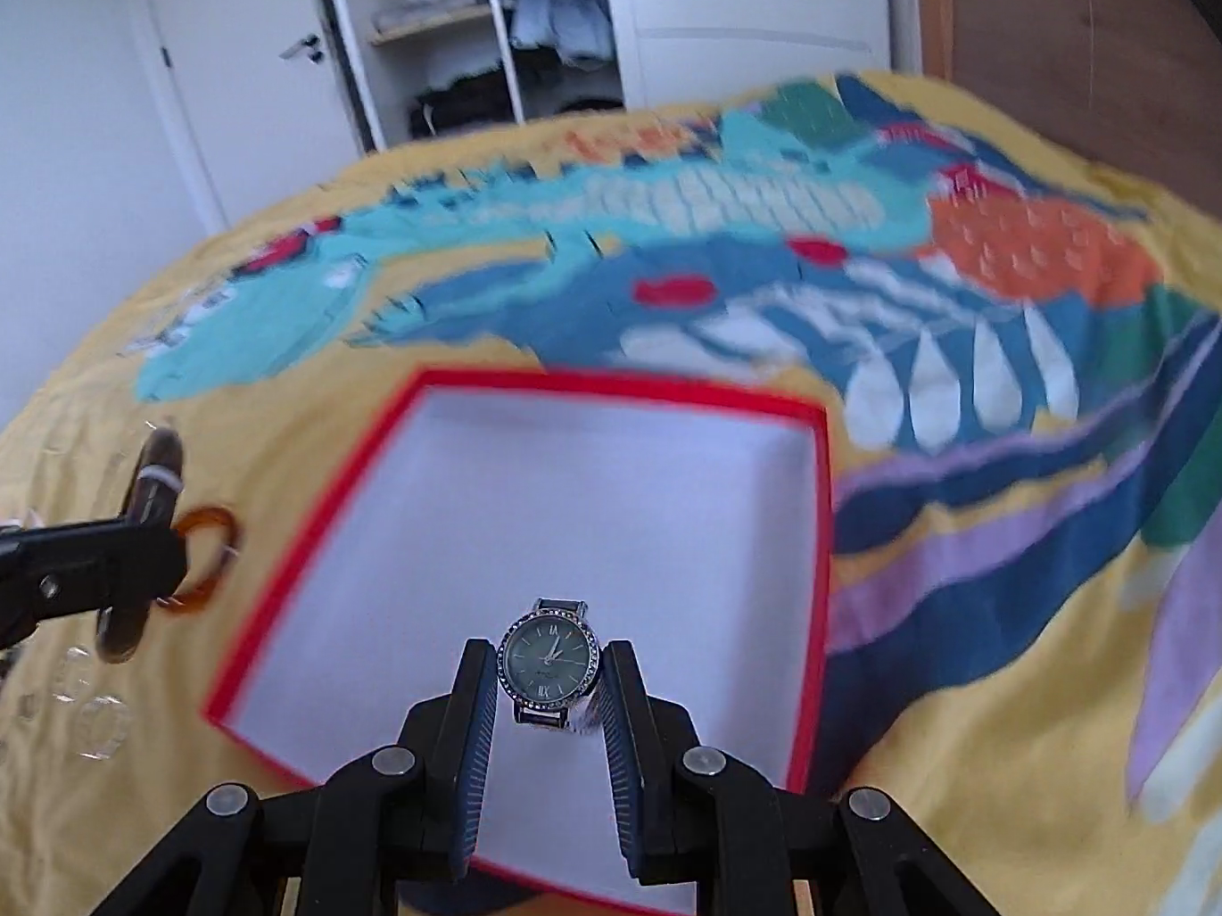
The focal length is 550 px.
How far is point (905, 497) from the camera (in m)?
0.206
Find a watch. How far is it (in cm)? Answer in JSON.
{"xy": [547, 658], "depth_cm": 11.3}
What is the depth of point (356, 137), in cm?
150.2
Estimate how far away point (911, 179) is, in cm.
41.7
